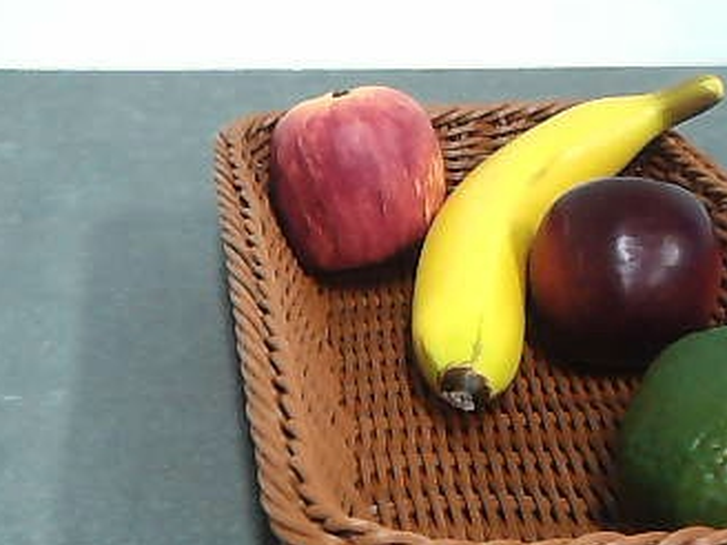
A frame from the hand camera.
### Determine whether the spot at pixel (621, 342) or the spot at pixel (699, 45) is closer to the camera.
the spot at pixel (621, 342)

### Depth reading at the spot at pixel (488, 118)? No need to be exact.
about 46 cm

### Can you tell if the spot at pixel (570, 180) is more than 54 cm away from the camera? Reply YES or NO.
NO

### Please compare the spot at pixel (129, 85) and the spot at pixel (473, 459) and say which is nearer to the camera.
the spot at pixel (473, 459)

### Give me the range from the camera to the spot at pixel (457, 85). No need to be exact.
about 72 cm

### Now find how far the spot at pixel (621, 342) is from the spot at pixel (457, 85). No need to be exact.
about 40 cm

